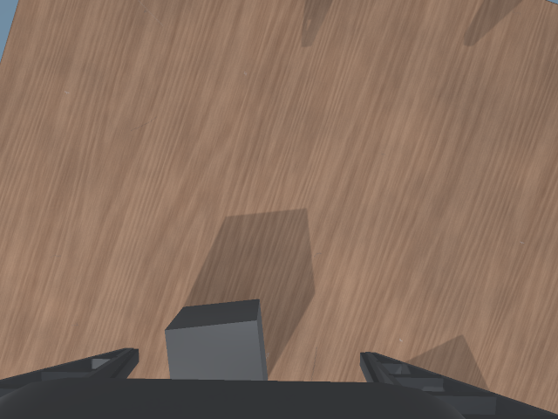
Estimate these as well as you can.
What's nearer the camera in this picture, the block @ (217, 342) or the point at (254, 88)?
the block @ (217, 342)
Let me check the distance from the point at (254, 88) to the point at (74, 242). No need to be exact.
15 cm
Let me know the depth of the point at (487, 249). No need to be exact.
23 cm
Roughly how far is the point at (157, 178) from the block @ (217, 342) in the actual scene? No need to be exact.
11 cm
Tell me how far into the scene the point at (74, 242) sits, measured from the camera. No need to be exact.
23 cm
